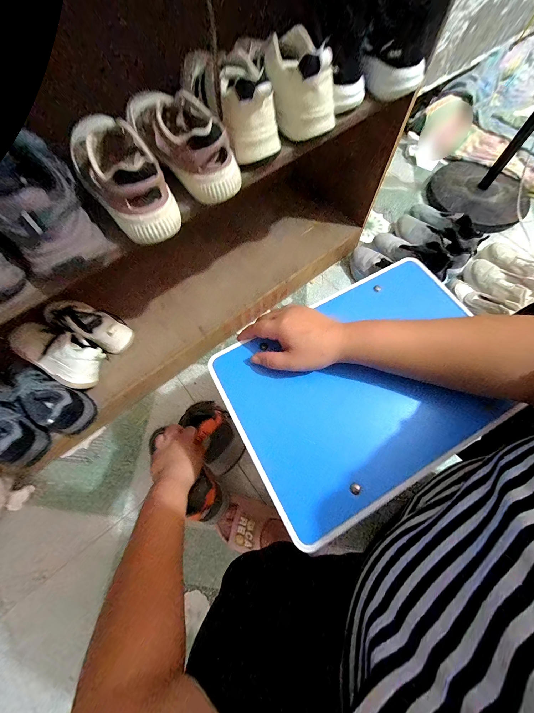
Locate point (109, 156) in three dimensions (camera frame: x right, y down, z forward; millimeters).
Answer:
(-238, -302, 381)

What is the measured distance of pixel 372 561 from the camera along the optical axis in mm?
246

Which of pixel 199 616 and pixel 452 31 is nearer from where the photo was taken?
pixel 199 616

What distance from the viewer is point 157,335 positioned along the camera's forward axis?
0.706m

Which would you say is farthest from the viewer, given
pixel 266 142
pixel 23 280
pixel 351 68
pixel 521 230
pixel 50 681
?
pixel 521 230

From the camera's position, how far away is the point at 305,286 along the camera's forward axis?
875mm

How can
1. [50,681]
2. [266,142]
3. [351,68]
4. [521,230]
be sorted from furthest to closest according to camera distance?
[521,230] → [50,681] → [351,68] → [266,142]

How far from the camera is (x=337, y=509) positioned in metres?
0.264

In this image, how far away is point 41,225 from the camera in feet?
0.936

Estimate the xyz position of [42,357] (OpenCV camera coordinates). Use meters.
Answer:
(-0.522, 0.002, 0.586)

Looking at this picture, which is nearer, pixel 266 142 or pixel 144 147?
pixel 144 147

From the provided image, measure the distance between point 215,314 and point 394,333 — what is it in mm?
551

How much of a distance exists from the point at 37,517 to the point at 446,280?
4.421 feet

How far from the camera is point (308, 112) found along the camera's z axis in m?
0.395

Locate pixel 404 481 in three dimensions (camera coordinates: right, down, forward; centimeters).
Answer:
(15.0, 13.6, 27.5)

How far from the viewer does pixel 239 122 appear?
0.369 meters

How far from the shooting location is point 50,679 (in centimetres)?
55.0

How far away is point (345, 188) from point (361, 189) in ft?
0.156

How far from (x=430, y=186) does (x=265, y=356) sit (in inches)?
44.02

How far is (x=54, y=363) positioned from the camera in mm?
588

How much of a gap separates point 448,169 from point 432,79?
45.5 centimetres

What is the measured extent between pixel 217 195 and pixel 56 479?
2.670ft

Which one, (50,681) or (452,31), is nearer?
(50,681)
